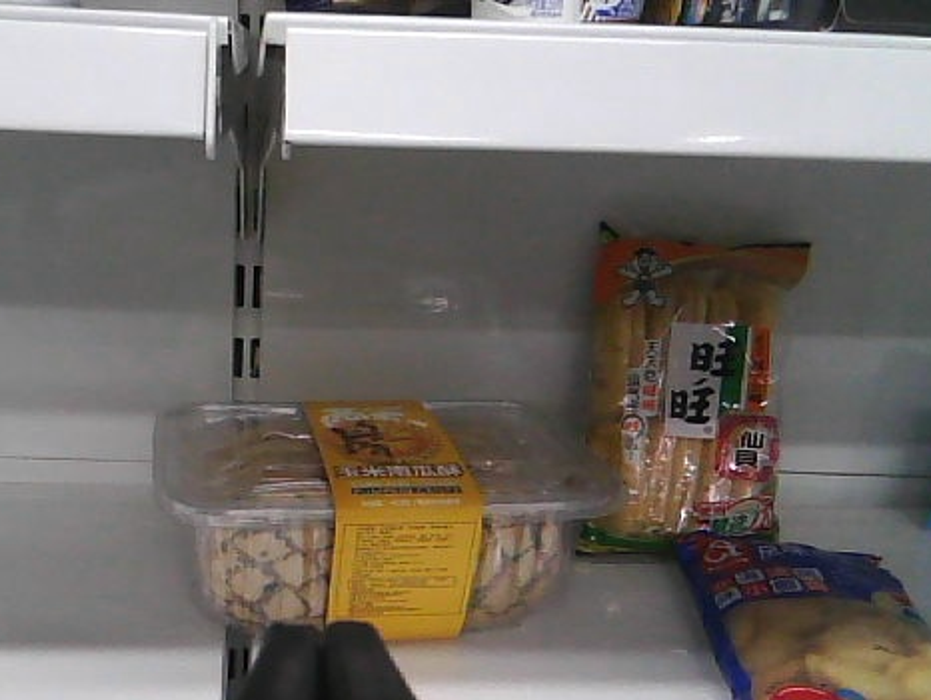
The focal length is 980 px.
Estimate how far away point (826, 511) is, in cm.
68.9
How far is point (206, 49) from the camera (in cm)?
26.1
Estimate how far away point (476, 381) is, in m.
0.668
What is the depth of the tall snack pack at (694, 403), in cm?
60.1
